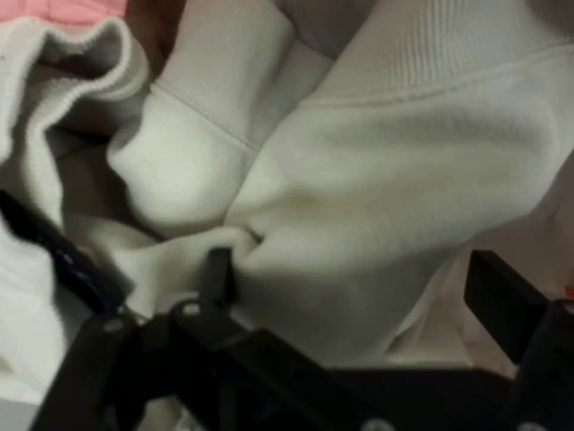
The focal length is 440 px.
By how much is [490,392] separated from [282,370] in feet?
0.139

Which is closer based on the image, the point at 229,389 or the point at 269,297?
the point at 229,389

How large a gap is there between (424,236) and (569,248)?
0.129 meters

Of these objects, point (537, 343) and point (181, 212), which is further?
point (181, 212)

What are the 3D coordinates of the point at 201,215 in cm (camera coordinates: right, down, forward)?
(-3.2, 0.0, 16.4)

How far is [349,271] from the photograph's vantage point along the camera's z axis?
14.3 centimetres

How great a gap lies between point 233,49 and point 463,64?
0.078m

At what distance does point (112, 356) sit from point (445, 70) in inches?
4.82

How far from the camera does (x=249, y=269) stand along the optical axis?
14.6 cm

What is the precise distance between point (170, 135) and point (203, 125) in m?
0.013

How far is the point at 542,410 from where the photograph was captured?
7.5 cm

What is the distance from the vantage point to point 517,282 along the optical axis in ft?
0.444

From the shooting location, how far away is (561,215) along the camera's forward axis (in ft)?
0.771

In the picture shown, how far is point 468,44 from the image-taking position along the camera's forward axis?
138 mm

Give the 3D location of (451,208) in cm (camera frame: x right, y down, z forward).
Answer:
(5.1, -0.2, 13.9)

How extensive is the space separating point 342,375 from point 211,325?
0.034 metres

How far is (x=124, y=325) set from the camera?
0.104 m

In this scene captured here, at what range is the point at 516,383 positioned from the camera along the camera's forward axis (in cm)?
8.2

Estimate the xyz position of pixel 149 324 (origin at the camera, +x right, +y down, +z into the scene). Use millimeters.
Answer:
(-36, 29, 113)

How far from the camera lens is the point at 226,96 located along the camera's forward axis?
0.524 feet
